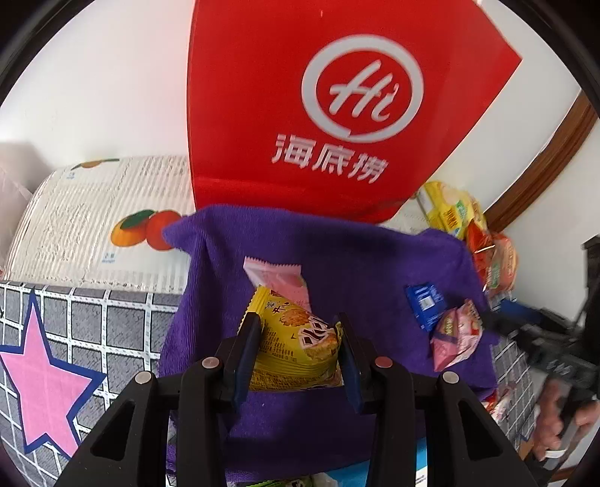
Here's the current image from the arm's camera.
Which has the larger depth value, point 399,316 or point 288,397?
point 399,316
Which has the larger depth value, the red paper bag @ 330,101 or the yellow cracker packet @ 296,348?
the red paper bag
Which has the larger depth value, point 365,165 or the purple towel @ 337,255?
the purple towel @ 337,255
